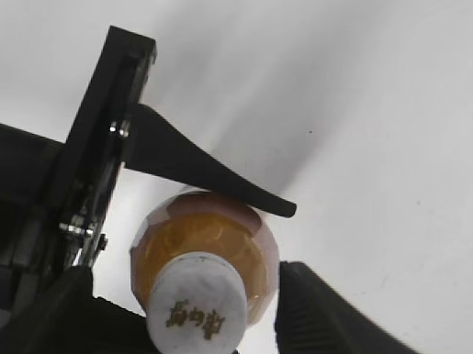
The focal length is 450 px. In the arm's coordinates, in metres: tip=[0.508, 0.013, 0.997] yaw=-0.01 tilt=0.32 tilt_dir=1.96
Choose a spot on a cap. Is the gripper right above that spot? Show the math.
Cap: at (198, 320)
Spot straight below the gripper: (187, 294)
Offset right in the image: about 0.003 m
Offset up in the image: about -0.007 m
Image right, in the arm's axes = (cos(yaw), sin(yaw)) = (cos(-0.01), sin(-0.01)) = (1.000, -0.010)
Image up, in the arm's axes = (-sin(yaw), cos(yaw)) = (0.010, 1.000)
Move = offset right * image right + offset up * image up = 0.003 * (1.000, -0.010) + (-0.007) * (0.010, 1.000) = (0.003, -0.007) m
Goal = tip + move = (0.508, 0.013) + (0.003, -0.007) = (0.511, 0.006) m
Distance to move = sqrt(0.003^2 + (-0.007)^2) = 0.008 m
Lined up (within 0.02 m)? 0.008 < 0.02, so yes
